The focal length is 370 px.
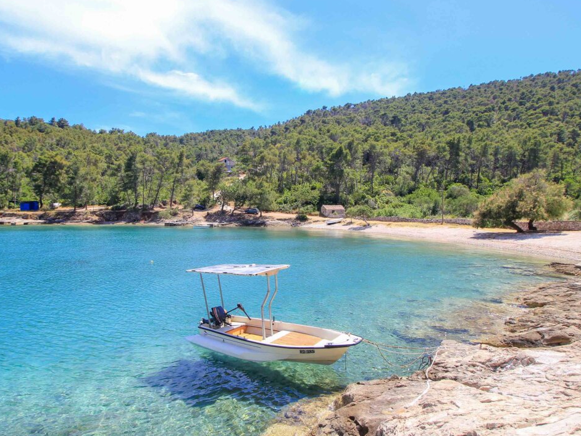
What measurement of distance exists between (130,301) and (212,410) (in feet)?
46.8

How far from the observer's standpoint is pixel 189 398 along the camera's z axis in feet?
39.0

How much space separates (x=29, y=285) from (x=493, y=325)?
1206 inches

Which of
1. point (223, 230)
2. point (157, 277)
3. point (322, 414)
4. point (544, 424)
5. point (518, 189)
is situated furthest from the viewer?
point (223, 230)

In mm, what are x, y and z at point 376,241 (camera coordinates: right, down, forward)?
(13088, 3585, 56618)

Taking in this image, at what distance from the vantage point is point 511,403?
807cm

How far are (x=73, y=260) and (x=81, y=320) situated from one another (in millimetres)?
21666

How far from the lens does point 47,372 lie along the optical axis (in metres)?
13.5

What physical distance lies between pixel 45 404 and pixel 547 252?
47.5 metres

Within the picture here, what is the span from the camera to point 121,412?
36.2 ft

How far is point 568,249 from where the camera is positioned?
41.3 meters

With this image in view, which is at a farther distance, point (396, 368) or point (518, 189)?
point (518, 189)

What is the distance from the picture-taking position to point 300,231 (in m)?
72.8

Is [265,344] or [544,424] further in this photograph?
[265,344]

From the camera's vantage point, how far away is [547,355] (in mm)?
11676

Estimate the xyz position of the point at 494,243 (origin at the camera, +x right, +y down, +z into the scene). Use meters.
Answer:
(26.98, 3.37, 49.77)

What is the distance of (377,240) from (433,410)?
165 ft

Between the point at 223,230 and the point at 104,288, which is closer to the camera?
the point at 104,288

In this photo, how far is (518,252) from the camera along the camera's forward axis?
43605mm

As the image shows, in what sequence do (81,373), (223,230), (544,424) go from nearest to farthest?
(544,424) → (81,373) → (223,230)

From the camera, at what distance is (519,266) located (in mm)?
35166

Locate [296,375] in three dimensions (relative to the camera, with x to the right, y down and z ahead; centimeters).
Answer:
(21, 588, 1365)

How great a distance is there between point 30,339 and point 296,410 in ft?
44.3
